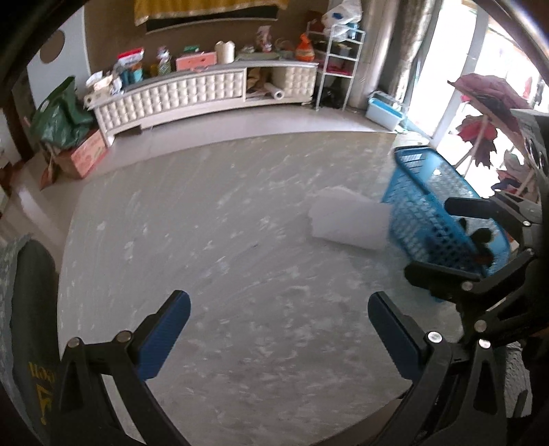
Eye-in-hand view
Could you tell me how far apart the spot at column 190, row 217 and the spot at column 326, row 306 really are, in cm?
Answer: 24.5
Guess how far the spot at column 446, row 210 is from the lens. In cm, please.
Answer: 16.3
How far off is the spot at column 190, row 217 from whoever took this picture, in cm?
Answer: 31.8
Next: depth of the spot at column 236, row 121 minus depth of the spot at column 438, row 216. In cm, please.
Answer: 109.4
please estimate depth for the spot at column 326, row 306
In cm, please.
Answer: 25.8
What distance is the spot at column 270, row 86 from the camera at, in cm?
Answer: 143.4
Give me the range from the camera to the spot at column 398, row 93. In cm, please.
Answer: 143.5
